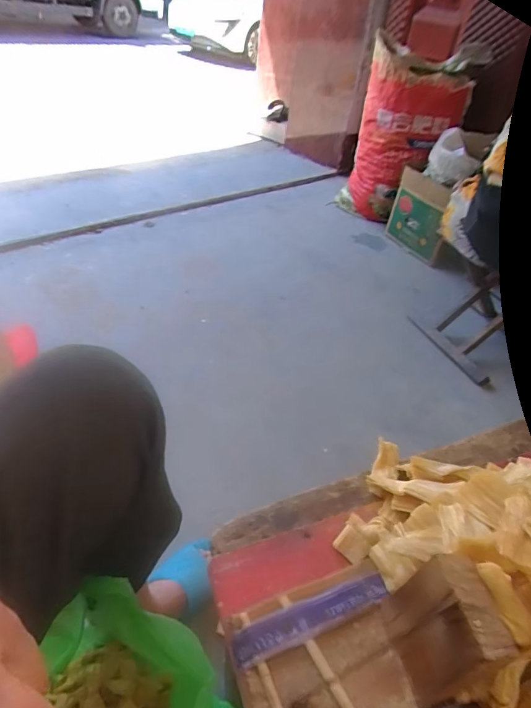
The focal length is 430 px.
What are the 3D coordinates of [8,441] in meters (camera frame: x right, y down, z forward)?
(-0.179, 0.061, 0.297)

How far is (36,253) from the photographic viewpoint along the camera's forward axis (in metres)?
1.326

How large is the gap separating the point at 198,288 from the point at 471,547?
1158 millimetres

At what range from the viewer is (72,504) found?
0.330 meters

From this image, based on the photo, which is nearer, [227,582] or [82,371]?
[227,582]

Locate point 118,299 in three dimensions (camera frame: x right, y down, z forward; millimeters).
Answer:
(-428, -158, 1242)

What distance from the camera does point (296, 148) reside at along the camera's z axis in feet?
7.958

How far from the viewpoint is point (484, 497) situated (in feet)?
0.828

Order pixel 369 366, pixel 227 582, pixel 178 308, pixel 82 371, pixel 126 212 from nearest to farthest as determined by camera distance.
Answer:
pixel 227 582 < pixel 82 371 < pixel 369 366 < pixel 178 308 < pixel 126 212

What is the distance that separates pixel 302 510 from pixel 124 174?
193.7 cm

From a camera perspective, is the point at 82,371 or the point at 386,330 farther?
the point at 386,330

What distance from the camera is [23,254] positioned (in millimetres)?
1303

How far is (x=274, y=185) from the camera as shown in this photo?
6.583 ft

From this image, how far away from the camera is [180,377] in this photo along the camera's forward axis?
3.349 ft

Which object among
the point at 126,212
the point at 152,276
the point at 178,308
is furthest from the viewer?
the point at 126,212

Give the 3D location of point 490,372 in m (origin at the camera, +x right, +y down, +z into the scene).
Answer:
(0.577, 0.047, 1.095)

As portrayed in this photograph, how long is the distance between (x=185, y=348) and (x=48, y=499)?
80.6 centimetres

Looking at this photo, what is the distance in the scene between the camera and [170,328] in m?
1.169

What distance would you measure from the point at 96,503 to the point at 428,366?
948 millimetres

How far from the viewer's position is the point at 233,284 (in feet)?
4.352

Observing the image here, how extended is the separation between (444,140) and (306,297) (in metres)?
0.722

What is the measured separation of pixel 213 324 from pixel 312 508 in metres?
0.900
